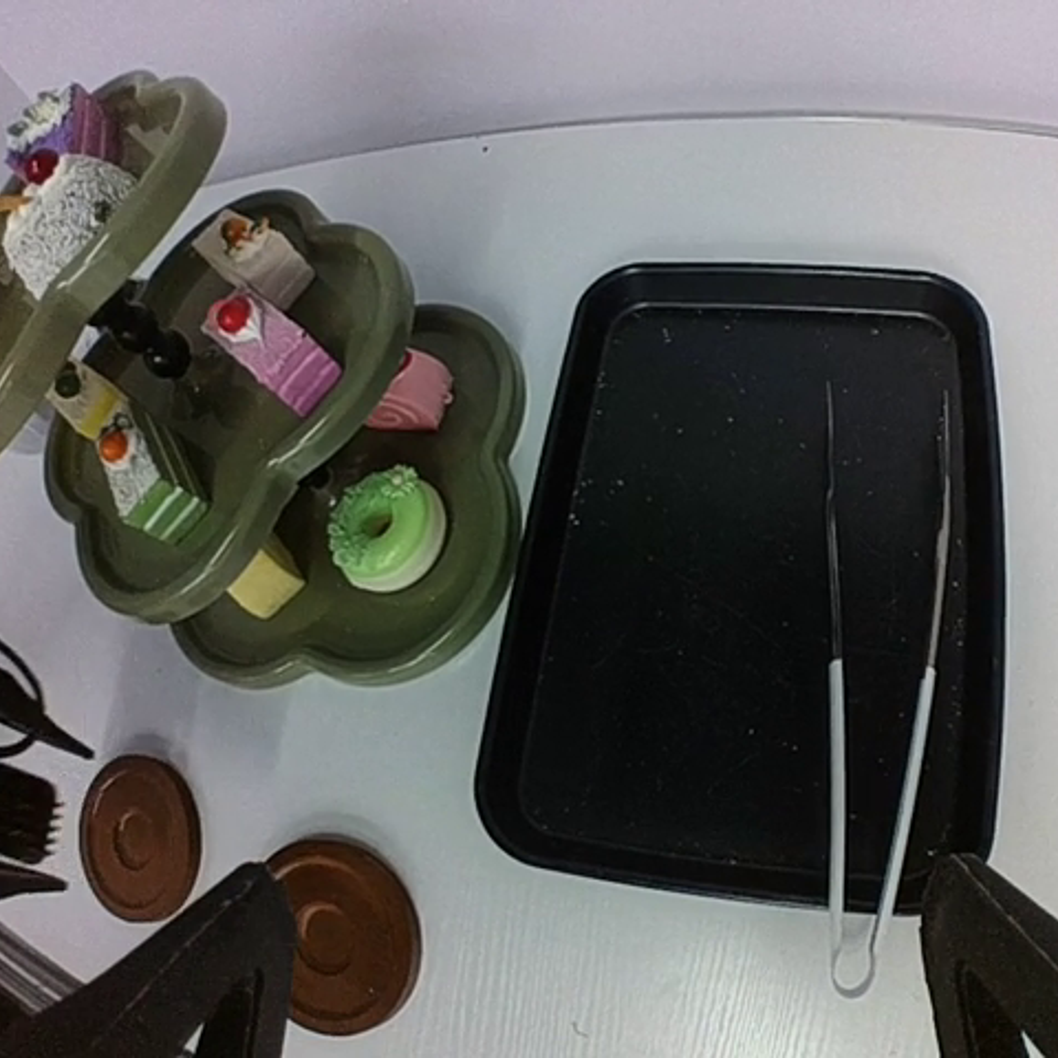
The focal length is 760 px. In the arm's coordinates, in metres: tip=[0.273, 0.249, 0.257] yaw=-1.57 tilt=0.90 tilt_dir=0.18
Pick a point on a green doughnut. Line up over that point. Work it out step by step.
Green doughnut: at (391, 519)
Spot straight below the gripper: (733, 867)
Offset right in the image ≈ -0.178 m
Offset up in the image ≈ 0.188 m
Image right, in the arm's axes = (cos(yaw), sin(yaw)) = (cos(-1.57), sin(-1.57)) = (0.001, -1.000)
Image up, in the arm's axes = (-sin(yaw), cos(yaw)) = (1.000, 0.001)
Move = offset right * image right + offset up * image up = -0.178 * (0.001, -1.000) + 0.188 * (1.000, 0.001) = (0.188, 0.178) m
Target = tip + move = (0.273, 0.249) + (0.188, 0.178) = (0.461, 0.427) m
Distance to move = sqrt(0.188^2 + 0.178^2) = 0.259 m
Lined up before the move (within 0.02 m)? 0.259 >= 0.02, so no
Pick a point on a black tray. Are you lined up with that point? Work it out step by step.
Black tray: at (655, 748)
Spot straight below the gripper: (733, 867)
Offset right in the image ≈ -0.035 m
Offset up in the image ≈ 0.059 m
Image right, in the arm's axes = (cos(yaw), sin(yaw)) = (cos(-1.57), sin(-1.57)) = (0.001, -1.000)
Image up, in the arm's axes = (-sin(yaw), cos(yaw)) = (1.000, 0.001)
Move = offset right * image right + offset up * image up = -0.035 * (0.001, -1.000) + 0.059 * (1.000, 0.001) = (0.059, 0.035) m
Target = tip + move = (0.273, 0.249) + (0.059, 0.035) = (0.332, 0.284) m
Distance to move = sqrt(0.059^2 + 0.035^2) = 0.069 m
Lined up (within 0.02 m)? 0.069 >= 0.02, so no
